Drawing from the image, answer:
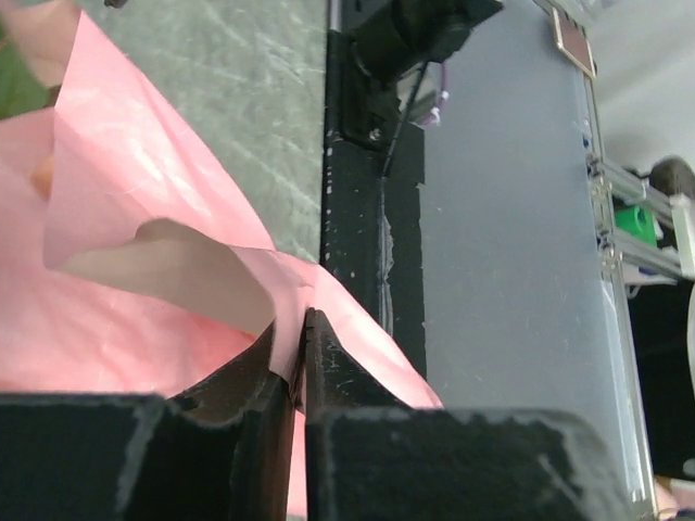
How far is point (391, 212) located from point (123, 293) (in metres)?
0.27

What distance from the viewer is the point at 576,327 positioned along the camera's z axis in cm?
63.9

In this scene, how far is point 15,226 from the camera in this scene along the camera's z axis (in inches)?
9.32

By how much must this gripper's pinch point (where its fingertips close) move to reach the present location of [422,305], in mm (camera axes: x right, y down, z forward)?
(87, 26, 313)

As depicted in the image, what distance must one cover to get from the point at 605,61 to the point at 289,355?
1.48m

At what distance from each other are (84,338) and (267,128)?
0.735 feet

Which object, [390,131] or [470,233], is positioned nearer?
[390,131]

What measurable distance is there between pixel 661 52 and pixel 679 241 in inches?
24.72

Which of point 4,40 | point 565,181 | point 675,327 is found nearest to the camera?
point 4,40

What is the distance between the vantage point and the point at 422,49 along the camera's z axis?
1.367ft

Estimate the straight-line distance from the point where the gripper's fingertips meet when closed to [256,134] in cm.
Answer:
27.6

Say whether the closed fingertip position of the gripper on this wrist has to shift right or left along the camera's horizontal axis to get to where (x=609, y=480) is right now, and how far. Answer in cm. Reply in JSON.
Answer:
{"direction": "right", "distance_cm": 3.2}

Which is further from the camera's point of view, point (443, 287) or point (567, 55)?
point (567, 55)

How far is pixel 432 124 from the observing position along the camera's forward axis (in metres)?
0.54

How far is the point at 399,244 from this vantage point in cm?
45.9

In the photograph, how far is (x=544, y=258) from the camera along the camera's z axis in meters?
0.63

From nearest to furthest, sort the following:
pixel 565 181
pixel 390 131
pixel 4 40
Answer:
pixel 4 40 < pixel 390 131 < pixel 565 181

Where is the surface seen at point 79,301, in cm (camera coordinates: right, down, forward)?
(-15.3, 2.3, 25.8)

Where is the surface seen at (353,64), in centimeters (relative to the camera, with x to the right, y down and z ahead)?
(0.5, -19.3, 46.2)

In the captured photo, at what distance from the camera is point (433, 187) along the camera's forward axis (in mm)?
511

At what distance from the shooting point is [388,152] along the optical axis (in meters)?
0.46

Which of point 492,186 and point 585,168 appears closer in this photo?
point 492,186

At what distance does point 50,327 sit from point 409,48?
366mm

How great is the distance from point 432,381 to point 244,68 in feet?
1.08

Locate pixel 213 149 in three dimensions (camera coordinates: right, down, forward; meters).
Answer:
(-0.104, -0.086, 0.359)

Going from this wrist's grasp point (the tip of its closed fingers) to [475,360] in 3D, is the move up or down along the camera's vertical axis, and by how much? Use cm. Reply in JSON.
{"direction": "down", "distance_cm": 8.6}

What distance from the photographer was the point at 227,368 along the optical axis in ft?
0.30
